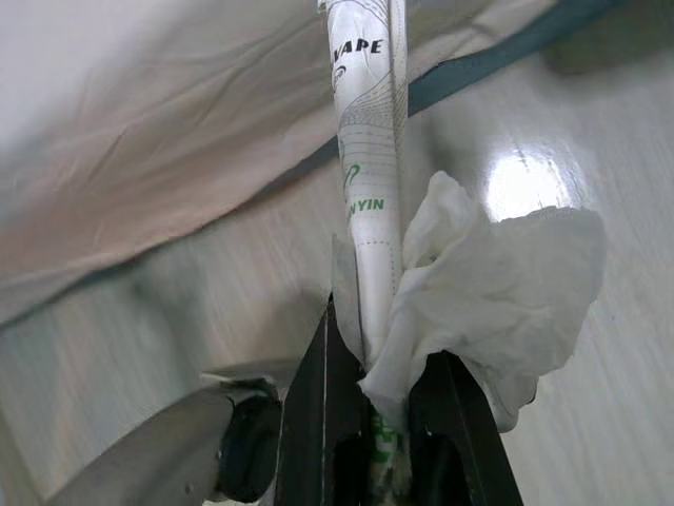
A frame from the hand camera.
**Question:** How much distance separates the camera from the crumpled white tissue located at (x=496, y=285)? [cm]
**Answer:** Approximately 8.4 cm.

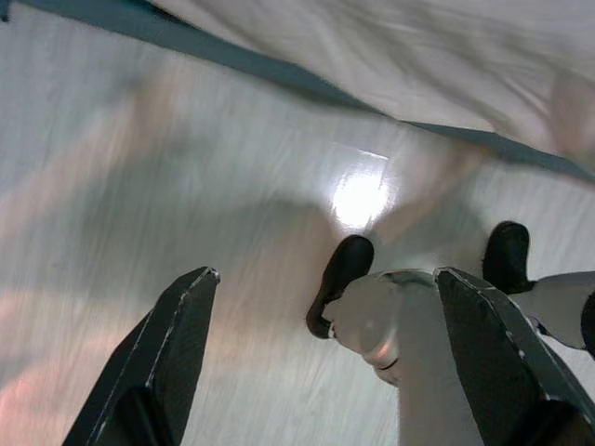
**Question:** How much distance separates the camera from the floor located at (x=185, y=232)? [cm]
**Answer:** Approximately 65.5 cm.

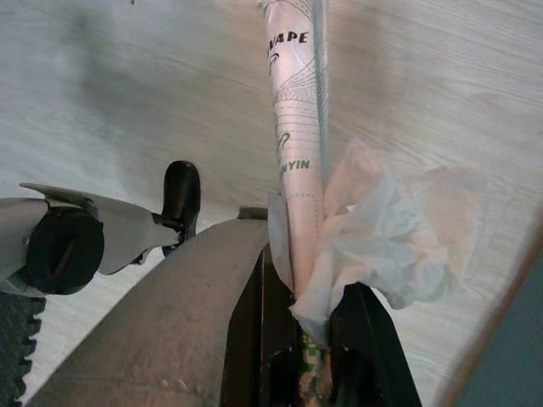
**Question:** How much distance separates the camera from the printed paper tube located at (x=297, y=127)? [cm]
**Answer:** Approximately 9.9 cm.

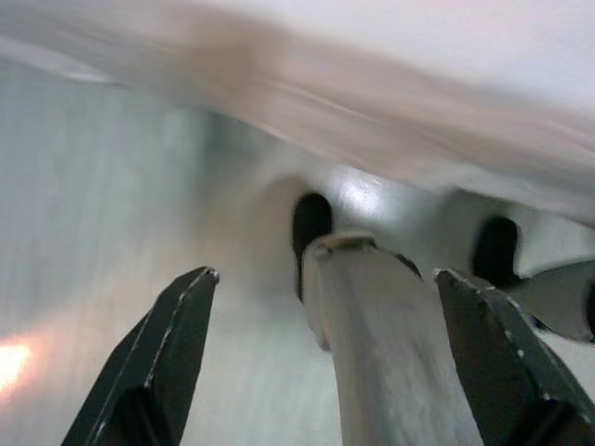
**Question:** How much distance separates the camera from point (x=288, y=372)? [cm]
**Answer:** Approximately 67.2 cm.

